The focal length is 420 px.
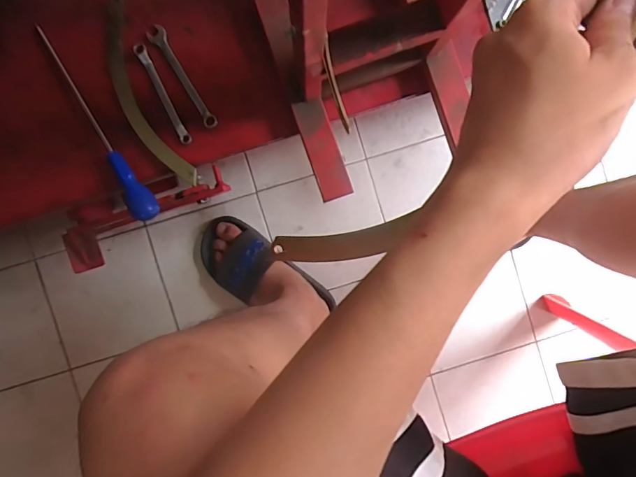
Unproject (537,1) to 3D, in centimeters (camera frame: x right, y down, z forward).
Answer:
(9.6, -10.4, 18.6)

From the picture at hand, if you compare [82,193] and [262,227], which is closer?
[82,193]

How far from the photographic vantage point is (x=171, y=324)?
73.4cm

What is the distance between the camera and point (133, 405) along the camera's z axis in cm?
22.1

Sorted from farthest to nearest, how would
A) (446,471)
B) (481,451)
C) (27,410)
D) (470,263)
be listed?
(27,410) → (481,451) → (446,471) → (470,263)

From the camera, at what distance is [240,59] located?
532mm

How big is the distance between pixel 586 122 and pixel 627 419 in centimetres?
27.9

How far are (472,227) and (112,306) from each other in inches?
27.38

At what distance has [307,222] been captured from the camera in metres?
0.718

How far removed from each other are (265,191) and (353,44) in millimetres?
333

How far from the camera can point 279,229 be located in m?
0.722

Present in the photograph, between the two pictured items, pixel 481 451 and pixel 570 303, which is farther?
pixel 570 303

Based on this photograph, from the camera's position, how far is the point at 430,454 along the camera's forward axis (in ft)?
1.103

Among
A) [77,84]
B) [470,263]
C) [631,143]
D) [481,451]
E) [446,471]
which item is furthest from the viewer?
[631,143]

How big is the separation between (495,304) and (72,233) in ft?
2.230

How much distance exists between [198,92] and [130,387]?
16.17 inches

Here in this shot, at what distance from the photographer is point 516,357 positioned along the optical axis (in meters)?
0.748

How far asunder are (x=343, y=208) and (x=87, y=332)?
489 millimetres

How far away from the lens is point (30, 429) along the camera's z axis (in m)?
0.703

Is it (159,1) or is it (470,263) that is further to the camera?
(159,1)

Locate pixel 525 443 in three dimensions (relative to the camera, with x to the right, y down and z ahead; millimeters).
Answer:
(183, 181, 373)

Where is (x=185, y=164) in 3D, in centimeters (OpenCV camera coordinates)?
(-16.3, -9.2, 52.1)

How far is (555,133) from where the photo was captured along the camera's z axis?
6.35 inches
